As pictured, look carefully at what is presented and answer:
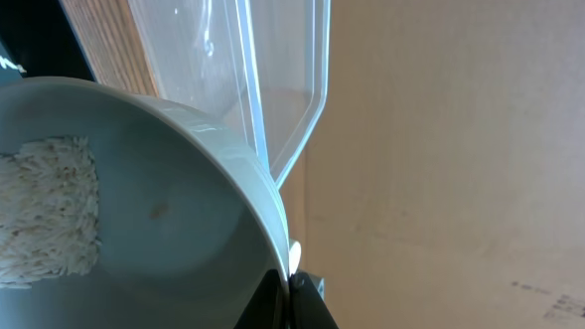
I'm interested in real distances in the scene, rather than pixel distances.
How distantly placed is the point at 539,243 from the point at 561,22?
0.455 metres

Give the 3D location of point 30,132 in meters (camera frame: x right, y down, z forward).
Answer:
(-0.088, -0.011, 0.106)

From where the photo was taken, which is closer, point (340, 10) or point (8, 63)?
point (8, 63)

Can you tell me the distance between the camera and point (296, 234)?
83.4 centimetres

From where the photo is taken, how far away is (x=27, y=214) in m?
0.113

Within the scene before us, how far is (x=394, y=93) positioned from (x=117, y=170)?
0.550m

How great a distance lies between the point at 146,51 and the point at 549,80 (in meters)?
0.568

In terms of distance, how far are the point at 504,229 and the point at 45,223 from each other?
0.801 metres

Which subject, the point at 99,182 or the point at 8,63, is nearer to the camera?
the point at 99,182

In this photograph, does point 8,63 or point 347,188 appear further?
point 347,188

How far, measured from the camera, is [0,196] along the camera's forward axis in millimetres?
106

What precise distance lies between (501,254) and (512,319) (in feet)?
0.894

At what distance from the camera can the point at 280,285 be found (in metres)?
0.080

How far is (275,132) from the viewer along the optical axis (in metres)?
0.352

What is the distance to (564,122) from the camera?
0.527 m

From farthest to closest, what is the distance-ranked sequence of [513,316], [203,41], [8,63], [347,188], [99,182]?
[513,316], [347,188], [203,41], [8,63], [99,182]

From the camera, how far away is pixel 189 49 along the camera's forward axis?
0.952ft

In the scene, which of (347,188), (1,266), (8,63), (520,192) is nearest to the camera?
(1,266)

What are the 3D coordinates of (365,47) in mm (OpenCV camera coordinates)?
(125, -203, 565)

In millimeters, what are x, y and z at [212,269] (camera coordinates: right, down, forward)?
(-36, 47, 141)

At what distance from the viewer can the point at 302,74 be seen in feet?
1.269

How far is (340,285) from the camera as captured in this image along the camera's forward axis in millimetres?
1054
